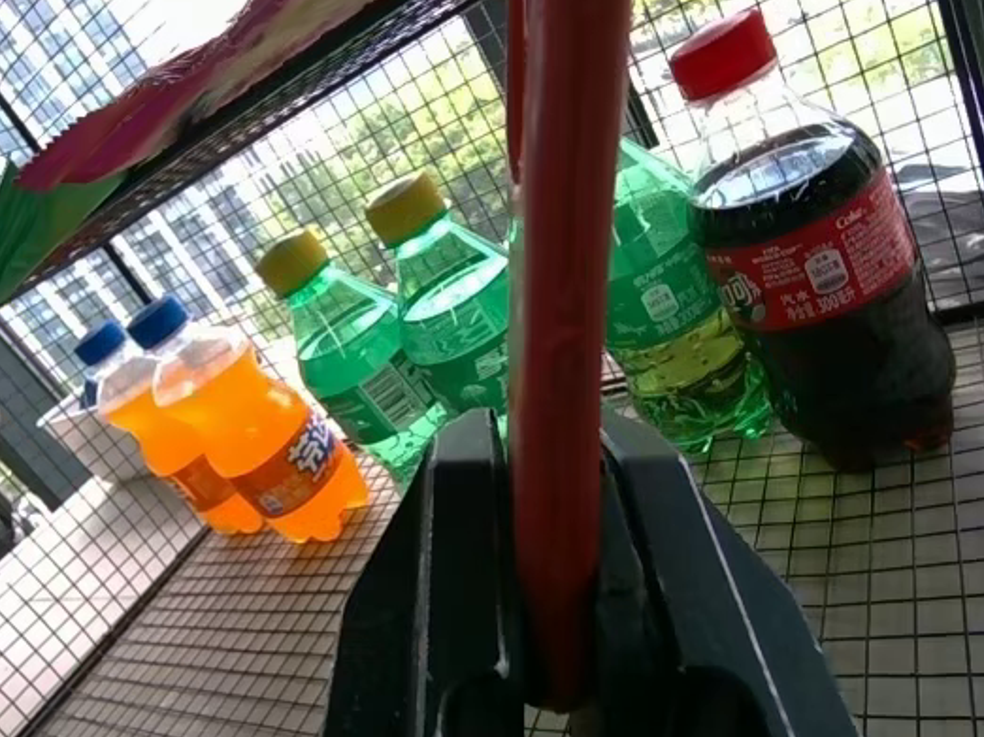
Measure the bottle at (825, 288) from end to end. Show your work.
Actual size ≈ 15.1 cm
Opposite edges: (719, 23), (888, 445)
Apparent size = √((888 - 719)² + (445 - 23)²) = 455 px
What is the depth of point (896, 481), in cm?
25.5
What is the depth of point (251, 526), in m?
0.487
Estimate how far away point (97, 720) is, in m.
0.398
